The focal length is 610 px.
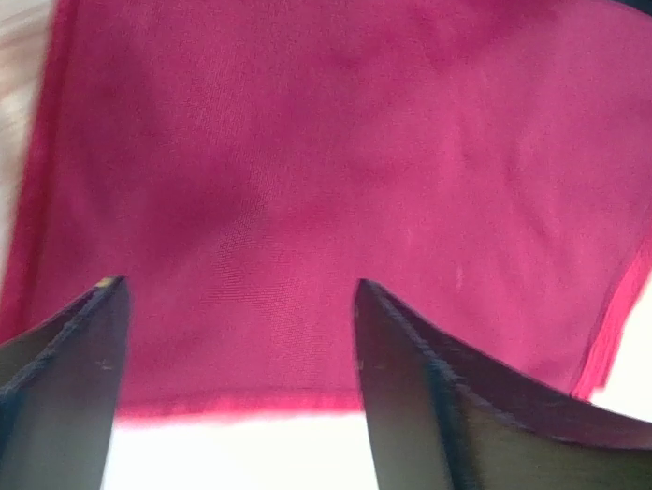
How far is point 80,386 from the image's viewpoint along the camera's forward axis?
0.336 ft

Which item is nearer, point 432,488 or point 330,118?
point 432,488

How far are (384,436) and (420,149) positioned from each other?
10.4 cm

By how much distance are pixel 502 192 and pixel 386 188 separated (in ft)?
0.149

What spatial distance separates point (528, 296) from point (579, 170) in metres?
0.050

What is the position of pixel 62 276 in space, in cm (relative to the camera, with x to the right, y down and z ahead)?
(-7.6, 0.9, 16.6)

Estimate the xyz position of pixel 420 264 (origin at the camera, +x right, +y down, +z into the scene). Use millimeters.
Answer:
(32, 7, 217)

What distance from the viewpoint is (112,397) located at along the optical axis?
0.416 feet

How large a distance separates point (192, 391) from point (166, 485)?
0.131 ft

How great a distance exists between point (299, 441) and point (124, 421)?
0.219 feet

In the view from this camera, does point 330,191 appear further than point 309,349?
No

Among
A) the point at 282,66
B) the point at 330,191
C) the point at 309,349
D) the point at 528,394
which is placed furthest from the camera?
the point at 309,349

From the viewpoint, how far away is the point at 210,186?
0.572 ft

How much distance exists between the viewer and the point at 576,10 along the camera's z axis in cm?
20.2

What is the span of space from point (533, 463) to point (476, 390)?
0.026m

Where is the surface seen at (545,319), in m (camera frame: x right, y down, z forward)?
(0.085, 0.029, 0.253)

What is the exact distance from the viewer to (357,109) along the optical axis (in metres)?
0.184

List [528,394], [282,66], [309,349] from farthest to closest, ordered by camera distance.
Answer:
[309,349]
[282,66]
[528,394]

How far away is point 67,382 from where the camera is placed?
95 mm

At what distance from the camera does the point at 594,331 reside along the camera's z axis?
267 millimetres

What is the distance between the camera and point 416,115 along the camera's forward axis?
193 millimetres

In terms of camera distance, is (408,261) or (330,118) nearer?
(330,118)

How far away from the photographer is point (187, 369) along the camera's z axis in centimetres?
19.6
